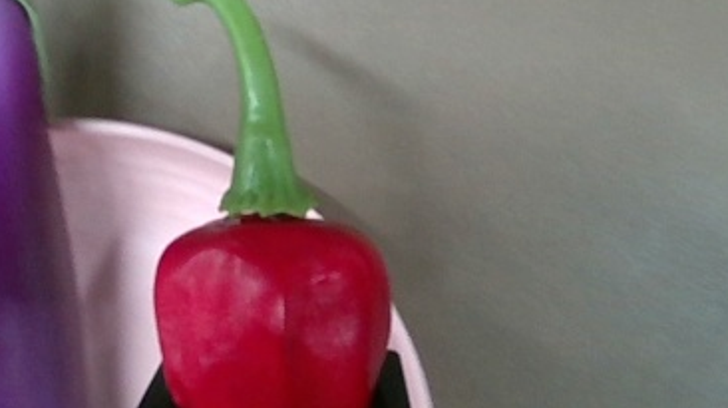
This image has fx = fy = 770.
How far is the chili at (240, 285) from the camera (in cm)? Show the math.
Actual span ≈ 4.0 cm
Edges: (156, 285), (388, 285)
Apparent span = 388 - 156 = 232 px
Depth = focal length × actual span / apparent span = 770 × 4.0 / 232 = 13.3 cm
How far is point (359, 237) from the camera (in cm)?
13.5
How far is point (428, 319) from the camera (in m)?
0.237
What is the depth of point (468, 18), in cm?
23.0
